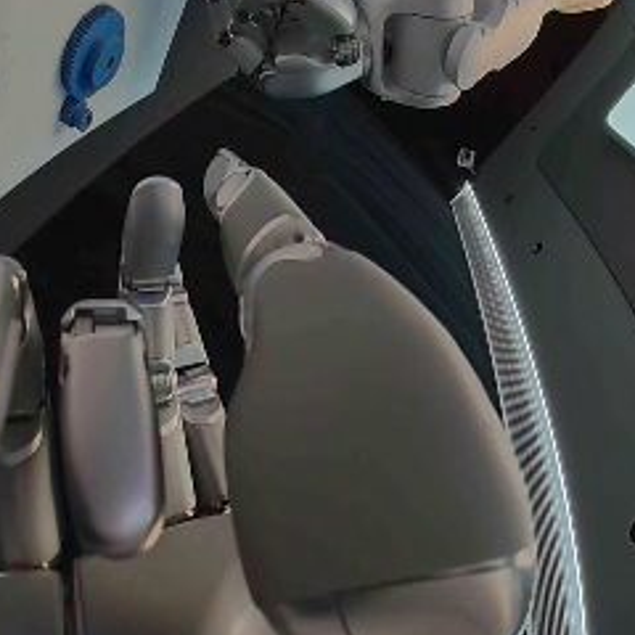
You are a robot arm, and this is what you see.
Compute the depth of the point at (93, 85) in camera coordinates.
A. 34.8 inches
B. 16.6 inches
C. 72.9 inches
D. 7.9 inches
D
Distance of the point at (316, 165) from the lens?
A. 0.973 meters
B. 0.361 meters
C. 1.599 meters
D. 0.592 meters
C
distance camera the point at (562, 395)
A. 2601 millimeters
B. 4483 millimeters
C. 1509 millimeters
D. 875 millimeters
C
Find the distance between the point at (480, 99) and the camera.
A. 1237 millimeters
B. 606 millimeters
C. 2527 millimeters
C
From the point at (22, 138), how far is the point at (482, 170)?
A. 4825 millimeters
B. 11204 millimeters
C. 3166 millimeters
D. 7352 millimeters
C
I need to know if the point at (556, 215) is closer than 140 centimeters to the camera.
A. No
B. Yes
A
